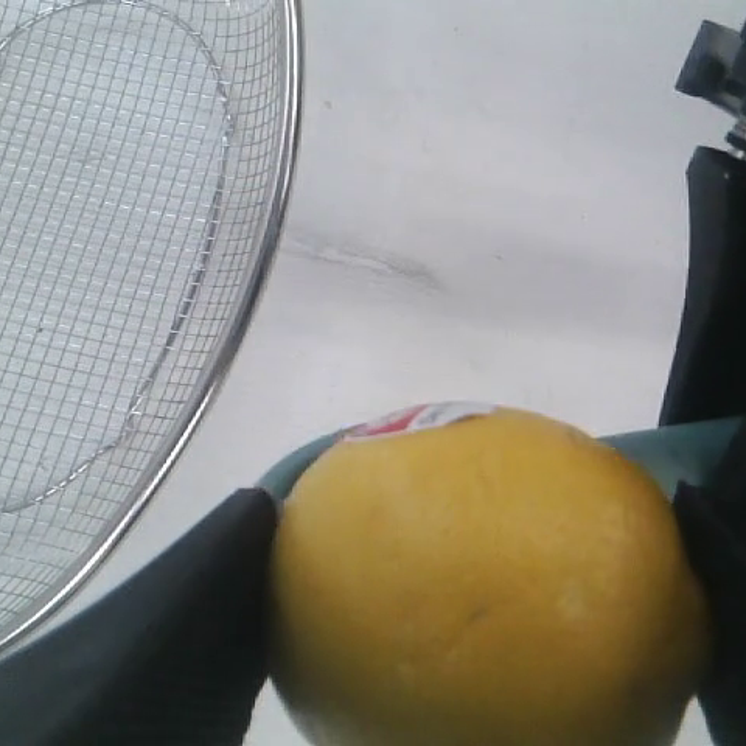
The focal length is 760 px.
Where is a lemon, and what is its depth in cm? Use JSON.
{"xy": [490, 583], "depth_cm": 8.4}
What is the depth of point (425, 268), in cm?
30.3
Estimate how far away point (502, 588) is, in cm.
8.5
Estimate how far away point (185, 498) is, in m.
0.29
